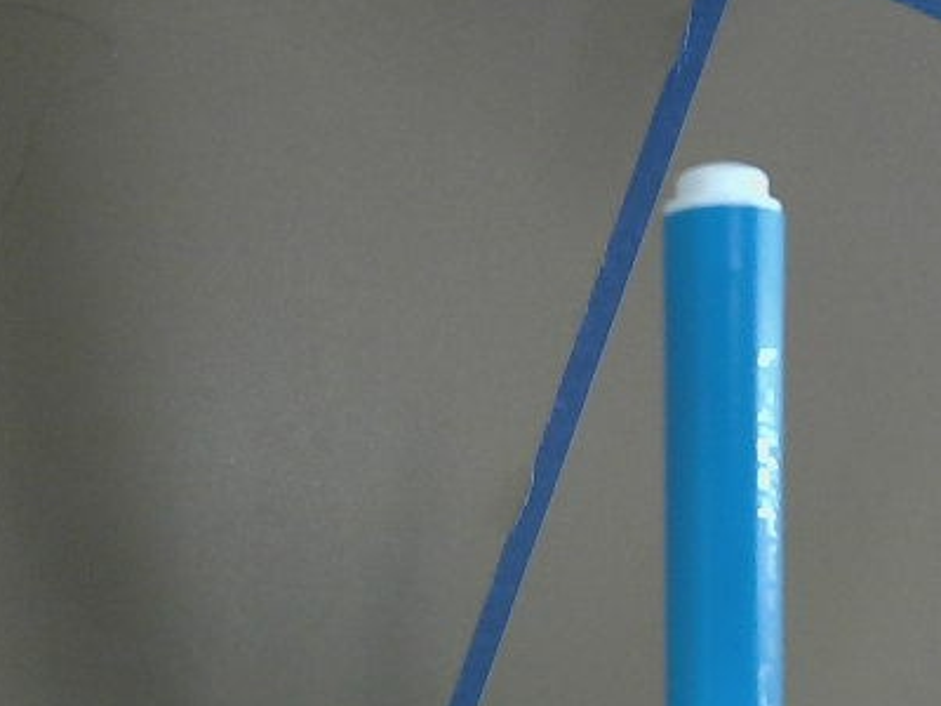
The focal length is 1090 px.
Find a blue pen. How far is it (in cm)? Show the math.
Position in the image: (723, 224)
Endpoints: (666, 578), (782, 578)
Size in the image = 782 − 666 = 116 px
True size ≈ 1.4 cm
Depth = focal length × true size / size in the image = 1090 × 1.4 / 116 = 13.2 cm
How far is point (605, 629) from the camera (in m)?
0.405
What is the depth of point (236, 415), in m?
0.345
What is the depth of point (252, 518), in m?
0.359
